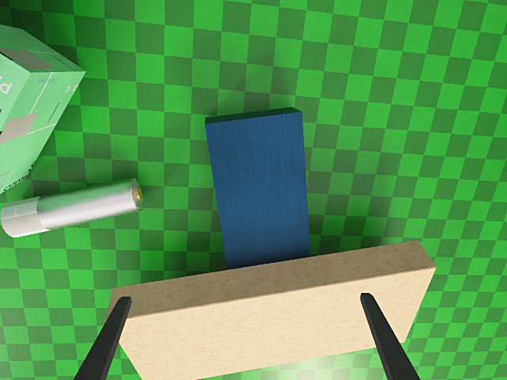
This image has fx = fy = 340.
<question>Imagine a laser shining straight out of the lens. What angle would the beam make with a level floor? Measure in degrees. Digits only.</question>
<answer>69</answer>
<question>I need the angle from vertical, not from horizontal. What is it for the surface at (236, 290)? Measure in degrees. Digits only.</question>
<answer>19</answer>
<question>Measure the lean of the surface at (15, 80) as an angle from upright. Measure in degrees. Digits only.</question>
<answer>90</answer>
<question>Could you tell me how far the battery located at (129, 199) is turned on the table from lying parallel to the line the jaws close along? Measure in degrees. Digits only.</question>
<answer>10</answer>
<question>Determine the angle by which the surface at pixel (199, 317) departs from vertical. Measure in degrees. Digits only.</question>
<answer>71</answer>
